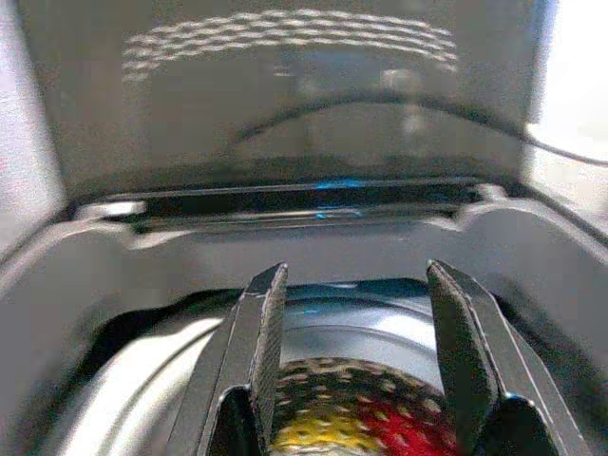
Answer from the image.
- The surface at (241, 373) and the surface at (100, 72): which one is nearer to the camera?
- the surface at (241, 373)
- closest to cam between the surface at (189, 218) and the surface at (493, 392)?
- the surface at (493, 392)
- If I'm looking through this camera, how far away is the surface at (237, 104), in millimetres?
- 330 mm
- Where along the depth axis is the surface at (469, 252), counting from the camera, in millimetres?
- 357 mm
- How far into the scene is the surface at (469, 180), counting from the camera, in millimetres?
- 361 mm
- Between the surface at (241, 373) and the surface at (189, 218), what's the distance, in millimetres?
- 301 mm
